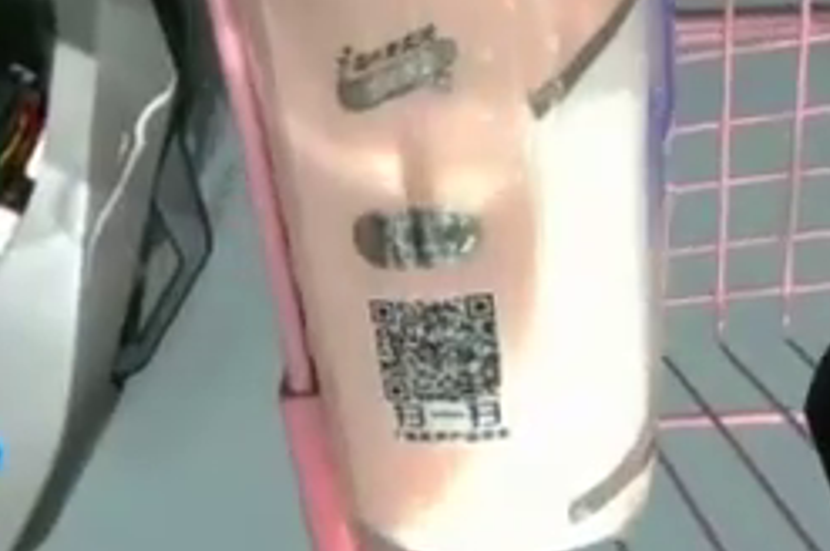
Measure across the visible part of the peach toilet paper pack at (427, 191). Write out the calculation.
Physical size ≈ 8.1 cm
Edges: (270, 194), (660, 187)
Apparent size = √((660 − 270)² + (194 − 187)²) = 390 px
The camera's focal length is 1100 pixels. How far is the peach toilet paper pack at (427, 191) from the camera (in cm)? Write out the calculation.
Distance from the camera = focal length × physical size ÷ apparent size = 1100 × 8.1 ÷ 390 = 22.8 cm
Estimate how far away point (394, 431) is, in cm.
25.6
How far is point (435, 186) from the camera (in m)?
0.22
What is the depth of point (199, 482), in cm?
108.1
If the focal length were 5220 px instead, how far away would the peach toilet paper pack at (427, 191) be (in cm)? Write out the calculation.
Distance from the camera = focal length × physical size ÷ apparent size = 5220 × 8.1 ÷ 390 = 108.4 cm
